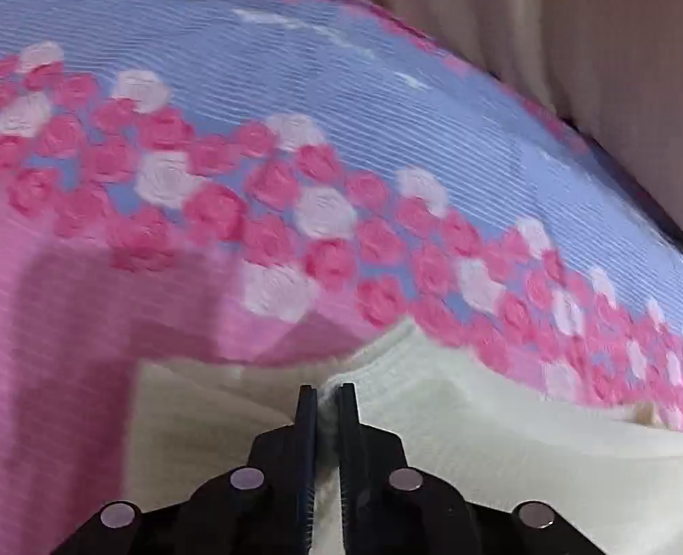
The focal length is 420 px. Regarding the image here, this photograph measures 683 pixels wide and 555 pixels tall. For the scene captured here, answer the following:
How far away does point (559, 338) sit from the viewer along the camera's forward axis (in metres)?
0.272

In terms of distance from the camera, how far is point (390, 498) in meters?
0.070

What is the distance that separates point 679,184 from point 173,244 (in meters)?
0.548

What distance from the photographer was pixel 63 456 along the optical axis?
0.130m

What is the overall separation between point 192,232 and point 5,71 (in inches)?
7.46

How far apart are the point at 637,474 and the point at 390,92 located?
1.108 feet

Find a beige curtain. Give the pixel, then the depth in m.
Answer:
[535,12], 0.337 m

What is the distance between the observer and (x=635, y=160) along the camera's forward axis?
42.4 cm

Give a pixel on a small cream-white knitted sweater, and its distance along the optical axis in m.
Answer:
(535, 480), 0.184 m

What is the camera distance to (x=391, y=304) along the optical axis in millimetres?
226

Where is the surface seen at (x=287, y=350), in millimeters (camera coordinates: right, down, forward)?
(-24, 33, 191)

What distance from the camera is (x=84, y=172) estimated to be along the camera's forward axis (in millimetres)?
187

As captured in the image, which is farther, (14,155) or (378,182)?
(378,182)

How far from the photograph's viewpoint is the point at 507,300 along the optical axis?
265 mm

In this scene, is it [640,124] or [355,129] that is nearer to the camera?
[355,129]

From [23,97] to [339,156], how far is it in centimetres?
20.8

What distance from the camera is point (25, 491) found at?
0.116 metres

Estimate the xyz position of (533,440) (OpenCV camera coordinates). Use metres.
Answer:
(0.101, 0.084, 0.194)

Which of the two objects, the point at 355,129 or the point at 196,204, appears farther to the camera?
the point at 355,129
